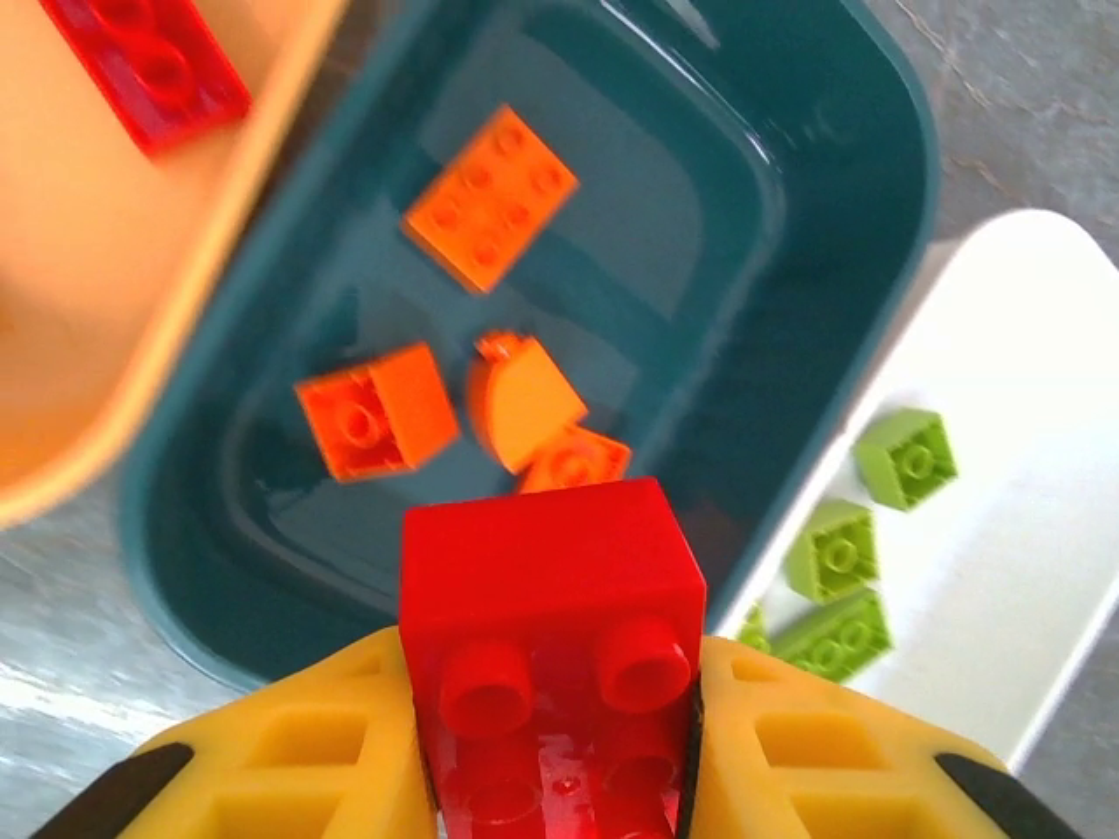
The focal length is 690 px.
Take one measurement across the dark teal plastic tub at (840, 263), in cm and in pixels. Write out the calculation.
Actual size ~ 16.7 cm
Edge pixels: (272, 198), (803, 480)
Size in the image = sqrt((803 - 272)**2 + (480 - 198)**2) = 601 px
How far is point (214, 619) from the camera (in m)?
0.170
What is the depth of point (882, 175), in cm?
22.4
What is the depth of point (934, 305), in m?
0.221
